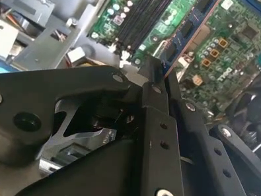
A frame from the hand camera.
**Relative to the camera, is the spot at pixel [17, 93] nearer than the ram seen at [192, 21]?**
yes

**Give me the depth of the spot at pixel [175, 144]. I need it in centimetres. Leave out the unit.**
8.5

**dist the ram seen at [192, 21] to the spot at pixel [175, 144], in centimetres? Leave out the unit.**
7.7

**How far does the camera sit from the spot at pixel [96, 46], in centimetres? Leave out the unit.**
38.7

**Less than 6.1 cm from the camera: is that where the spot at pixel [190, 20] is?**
no

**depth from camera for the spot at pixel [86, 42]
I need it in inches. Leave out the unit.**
15.1

